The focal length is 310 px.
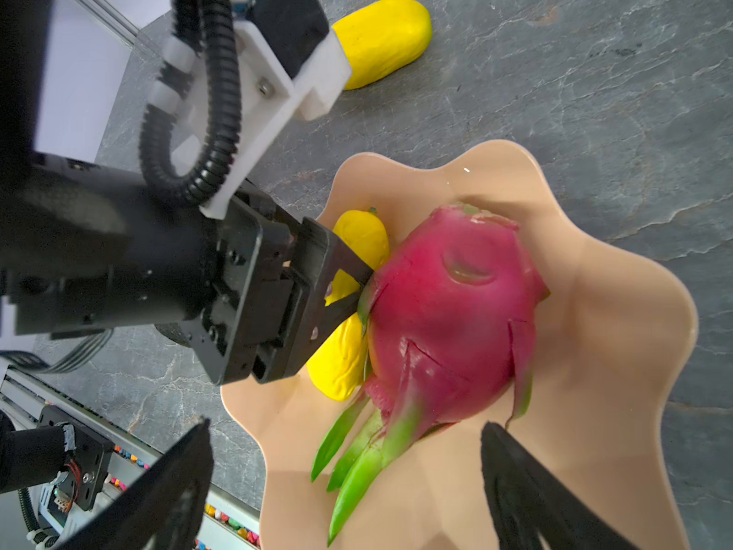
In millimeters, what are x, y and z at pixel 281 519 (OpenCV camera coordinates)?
(-52, 138, 188)

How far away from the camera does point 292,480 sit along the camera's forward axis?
20.5 cm

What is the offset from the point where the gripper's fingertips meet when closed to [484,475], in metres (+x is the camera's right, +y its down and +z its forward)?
(0.043, 0.009, 0.002)

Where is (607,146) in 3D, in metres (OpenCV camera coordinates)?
(0.158, -0.080, 0.212)

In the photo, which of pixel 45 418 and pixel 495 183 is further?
pixel 45 418

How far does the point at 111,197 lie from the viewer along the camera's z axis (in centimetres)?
9.6

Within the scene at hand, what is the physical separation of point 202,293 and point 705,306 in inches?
9.95

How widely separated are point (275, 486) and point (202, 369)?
17.8 centimetres

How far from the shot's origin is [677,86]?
0.203 m

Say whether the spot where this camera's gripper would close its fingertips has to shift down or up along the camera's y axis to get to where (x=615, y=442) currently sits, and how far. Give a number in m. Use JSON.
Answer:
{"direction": "down", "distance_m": 0.021}

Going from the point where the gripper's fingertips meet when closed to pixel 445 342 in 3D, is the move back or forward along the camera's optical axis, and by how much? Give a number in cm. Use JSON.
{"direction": "forward", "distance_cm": 4.2}

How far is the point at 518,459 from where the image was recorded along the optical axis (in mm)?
80

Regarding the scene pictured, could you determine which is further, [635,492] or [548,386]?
[548,386]

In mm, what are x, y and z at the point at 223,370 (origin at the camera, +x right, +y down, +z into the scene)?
(-56, 34, 117)

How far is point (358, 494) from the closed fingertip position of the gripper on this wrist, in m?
0.121

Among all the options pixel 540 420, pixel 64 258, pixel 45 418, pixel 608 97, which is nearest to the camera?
pixel 64 258

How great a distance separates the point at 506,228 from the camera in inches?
5.97

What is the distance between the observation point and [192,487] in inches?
3.22

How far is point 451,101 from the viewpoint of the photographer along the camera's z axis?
269mm

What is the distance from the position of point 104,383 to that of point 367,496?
0.415m

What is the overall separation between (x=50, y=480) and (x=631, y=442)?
58.4 cm

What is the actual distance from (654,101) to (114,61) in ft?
3.184

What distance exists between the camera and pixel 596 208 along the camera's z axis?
20.7 cm

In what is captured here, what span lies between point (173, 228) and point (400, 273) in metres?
0.100

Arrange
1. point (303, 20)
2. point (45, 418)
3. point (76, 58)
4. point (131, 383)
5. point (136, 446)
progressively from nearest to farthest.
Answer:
point (303, 20)
point (136, 446)
point (131, 383)
point (45, 418)
point (76, 58)

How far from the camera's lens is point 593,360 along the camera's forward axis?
0.161 meters

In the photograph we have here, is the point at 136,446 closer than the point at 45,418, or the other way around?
the point at 136,446
